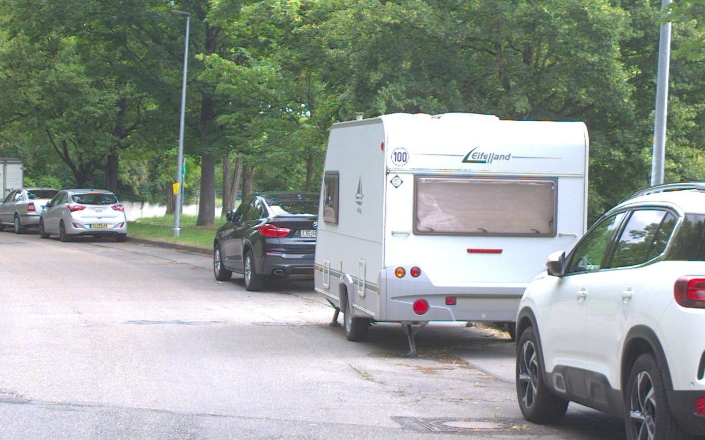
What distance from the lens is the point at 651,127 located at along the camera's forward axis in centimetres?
2760

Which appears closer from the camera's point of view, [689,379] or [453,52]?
[689,379]

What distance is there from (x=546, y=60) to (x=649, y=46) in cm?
212

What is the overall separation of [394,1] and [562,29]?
2789mm

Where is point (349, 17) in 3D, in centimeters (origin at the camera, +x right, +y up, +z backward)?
(-6, 368, -3243)

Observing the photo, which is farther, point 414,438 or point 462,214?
point 462,214

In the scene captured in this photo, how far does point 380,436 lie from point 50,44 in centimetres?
4323

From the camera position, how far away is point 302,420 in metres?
12.8

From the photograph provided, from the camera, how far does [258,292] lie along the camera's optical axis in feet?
94.9

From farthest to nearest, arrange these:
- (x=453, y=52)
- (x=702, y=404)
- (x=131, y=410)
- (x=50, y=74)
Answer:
(x=50, y=74)
(x=453, y=52)
(x=131, y=410)
(x=702, y=404)

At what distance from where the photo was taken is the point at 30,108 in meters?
59.1

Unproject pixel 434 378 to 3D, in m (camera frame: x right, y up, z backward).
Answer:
(0.75, -1.45, -16.36)

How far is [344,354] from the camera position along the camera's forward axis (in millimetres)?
18448

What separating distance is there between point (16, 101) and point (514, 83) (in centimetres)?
3082

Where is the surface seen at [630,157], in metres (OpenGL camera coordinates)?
(4.22, 0.95, -27.03)

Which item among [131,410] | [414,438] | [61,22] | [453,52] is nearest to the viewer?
[414,438]

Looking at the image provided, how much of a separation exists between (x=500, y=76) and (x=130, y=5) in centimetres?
2248

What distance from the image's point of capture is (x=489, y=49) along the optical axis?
2922 centimetres

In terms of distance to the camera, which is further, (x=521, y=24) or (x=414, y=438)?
(x=521, y=24)

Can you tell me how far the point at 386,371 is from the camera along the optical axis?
55.3ft

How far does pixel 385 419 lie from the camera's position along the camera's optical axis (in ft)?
43.0

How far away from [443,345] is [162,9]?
34.6 m

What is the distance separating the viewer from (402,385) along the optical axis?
51.5ft
